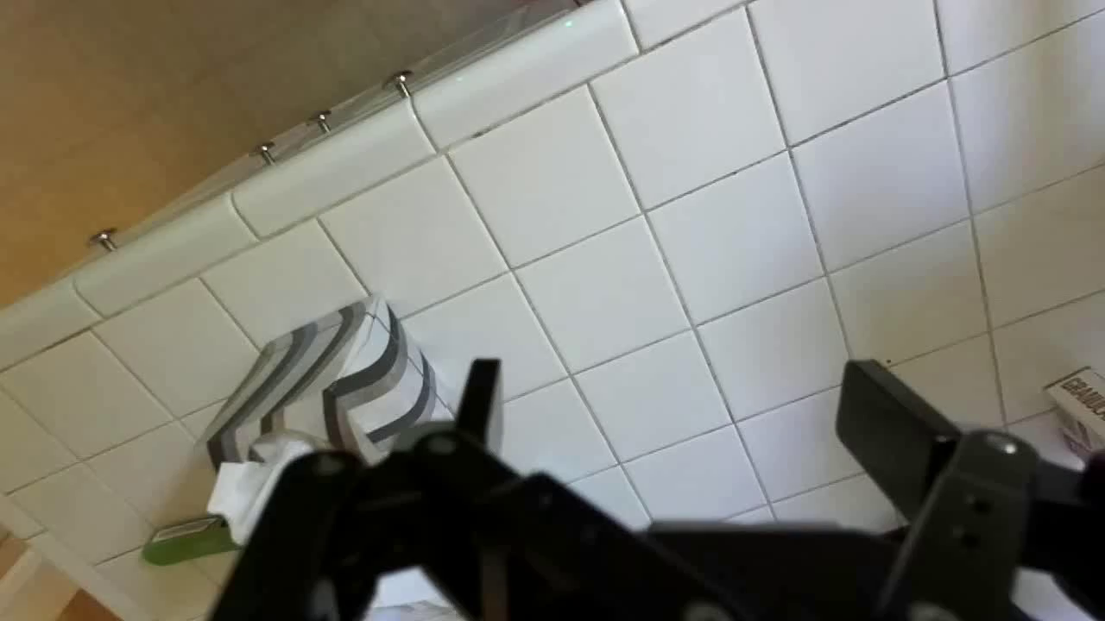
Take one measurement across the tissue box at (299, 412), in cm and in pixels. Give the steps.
Physical size ≈ 16.6 cm
Edges: (209, 455), (422, 354)
Size in the image = sqrt((422 - 209)^2 + (455 - 354)^2) = 236 px
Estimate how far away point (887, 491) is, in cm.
13.8
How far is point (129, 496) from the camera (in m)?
0.607
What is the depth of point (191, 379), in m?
0.543
